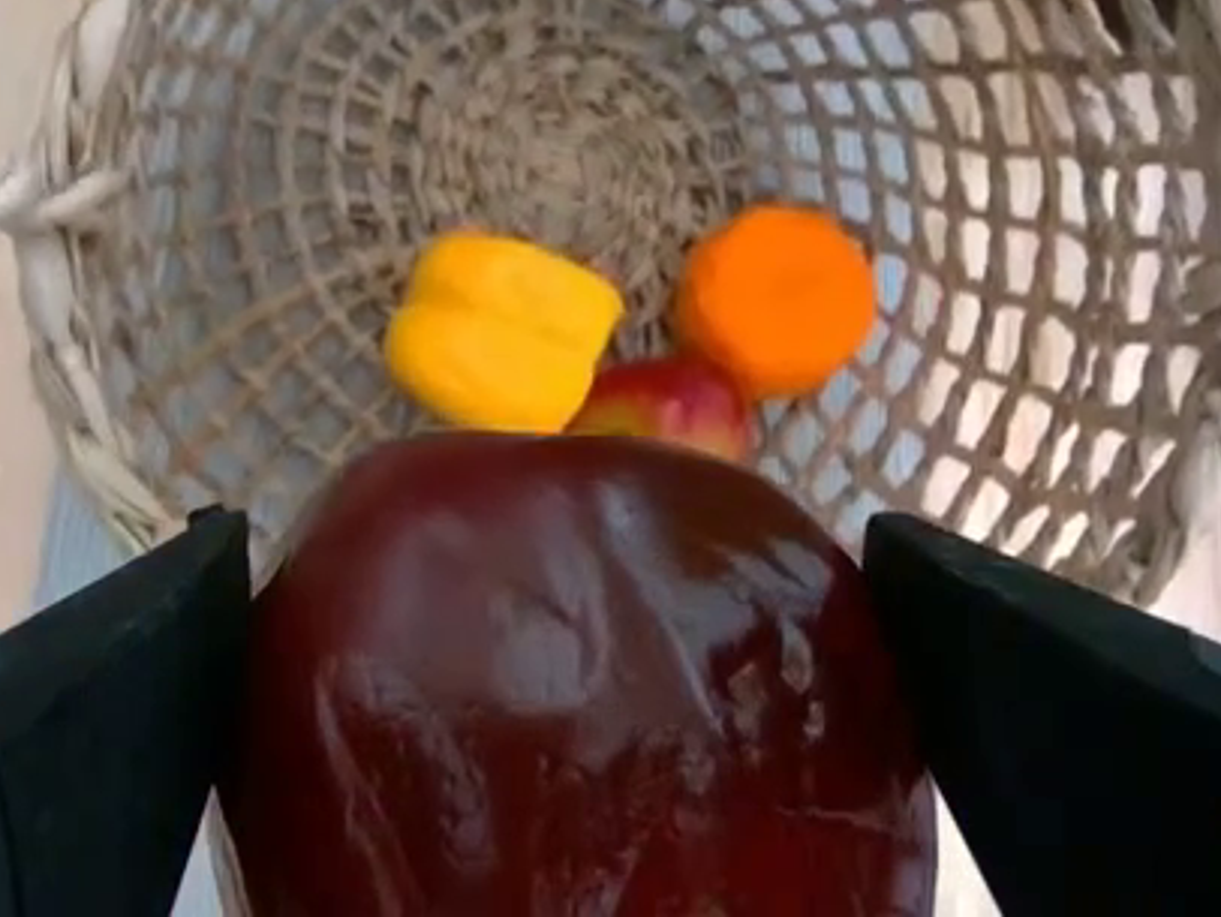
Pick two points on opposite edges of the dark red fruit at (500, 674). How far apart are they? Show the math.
Actual size ≈ 6.3 cm
Edge pixels: (251, 674), (894, 674)
Apparent size = 894 − 251 = 643 px
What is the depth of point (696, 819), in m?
0.082
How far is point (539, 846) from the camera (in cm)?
7.9
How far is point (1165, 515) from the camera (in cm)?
21.7
